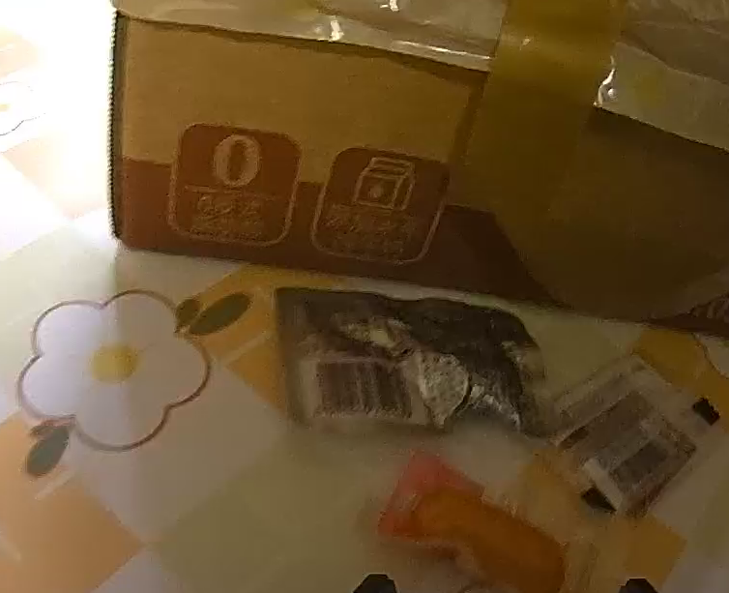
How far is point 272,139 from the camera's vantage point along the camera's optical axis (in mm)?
198

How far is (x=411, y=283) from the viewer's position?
24.0 centimetres

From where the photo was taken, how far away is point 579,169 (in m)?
0.194

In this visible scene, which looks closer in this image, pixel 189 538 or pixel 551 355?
pixel 189 538

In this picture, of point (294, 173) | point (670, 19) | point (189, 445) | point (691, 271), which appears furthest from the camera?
point (691, 271)

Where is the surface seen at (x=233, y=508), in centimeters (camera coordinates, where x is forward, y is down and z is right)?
(17.6, 5.2, -3.4)

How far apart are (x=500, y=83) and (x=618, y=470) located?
0.119 m

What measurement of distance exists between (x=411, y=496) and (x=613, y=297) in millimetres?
109

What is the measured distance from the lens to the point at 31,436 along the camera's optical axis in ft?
0.580

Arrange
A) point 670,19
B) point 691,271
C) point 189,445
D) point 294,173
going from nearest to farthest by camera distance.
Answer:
point 670,19, point 189,445, point 294,173, point 691,271

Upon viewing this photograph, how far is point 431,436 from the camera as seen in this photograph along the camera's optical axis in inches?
7.93

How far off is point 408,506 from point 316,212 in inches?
3.56

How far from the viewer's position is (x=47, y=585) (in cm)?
15.1

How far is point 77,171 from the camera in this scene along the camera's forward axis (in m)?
0.251

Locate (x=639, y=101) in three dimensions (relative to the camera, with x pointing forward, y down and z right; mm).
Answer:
(177, -54, 70)

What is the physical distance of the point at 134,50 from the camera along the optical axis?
177 mm

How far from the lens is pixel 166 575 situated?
0.160 metres

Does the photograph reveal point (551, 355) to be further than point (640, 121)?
Yes

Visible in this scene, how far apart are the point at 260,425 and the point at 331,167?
0.074m

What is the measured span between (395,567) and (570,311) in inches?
4.77

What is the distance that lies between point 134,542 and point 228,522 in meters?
0.025

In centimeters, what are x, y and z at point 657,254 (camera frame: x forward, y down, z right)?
(22.2, -1.6, 9.4)
